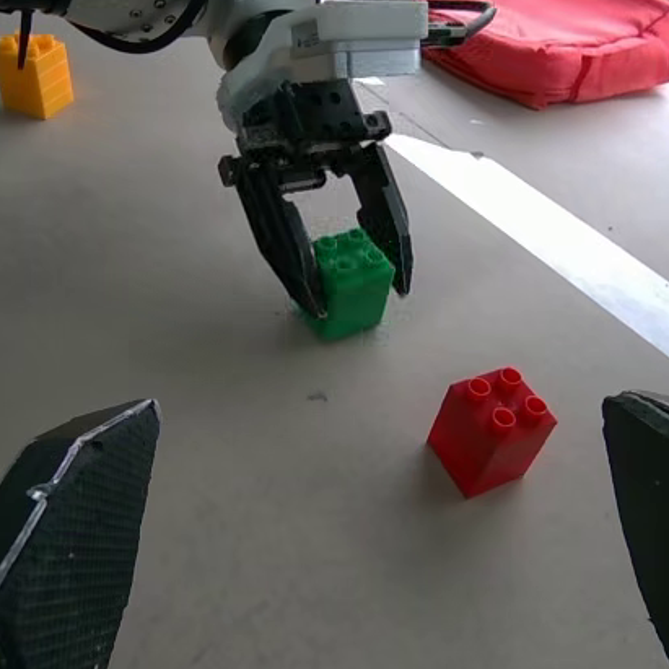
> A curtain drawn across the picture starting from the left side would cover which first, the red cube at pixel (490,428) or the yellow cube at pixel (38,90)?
The yellow cube
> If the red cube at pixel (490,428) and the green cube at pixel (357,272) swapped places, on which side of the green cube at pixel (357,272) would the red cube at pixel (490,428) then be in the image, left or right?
Left
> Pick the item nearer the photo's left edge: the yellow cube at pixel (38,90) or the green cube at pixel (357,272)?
The yellow cube
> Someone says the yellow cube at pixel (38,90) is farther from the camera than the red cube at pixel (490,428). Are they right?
Yes
